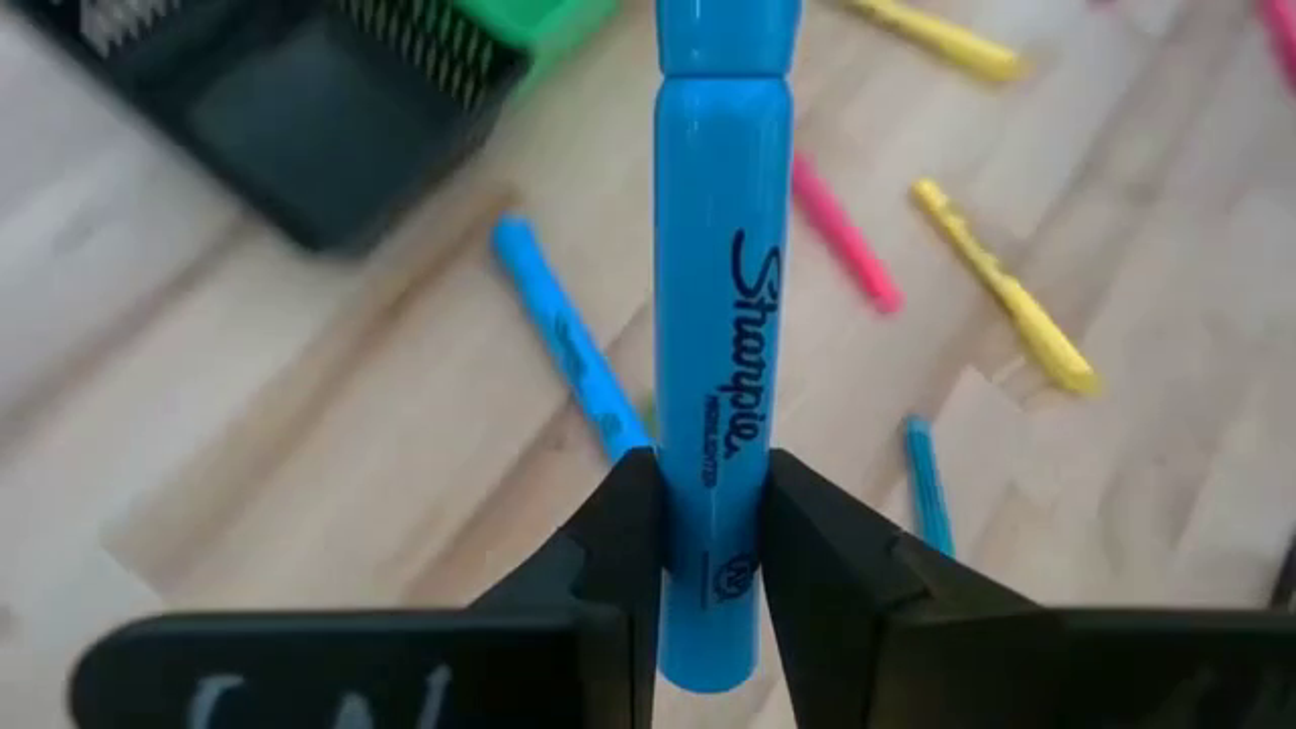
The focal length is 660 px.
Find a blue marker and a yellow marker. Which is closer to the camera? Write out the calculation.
Blue marker: at (725, 39), depth ~ 7.1 cm
Yellow marker: at (1064, 363), depth ~ 32.2 cm
Depths: 7.1 < 32.2
Answer: blue marker
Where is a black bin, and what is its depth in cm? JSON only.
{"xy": [331, 98], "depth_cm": 27.6}
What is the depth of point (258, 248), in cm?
25.8
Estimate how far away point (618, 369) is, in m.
0.280
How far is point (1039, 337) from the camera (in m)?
0.323
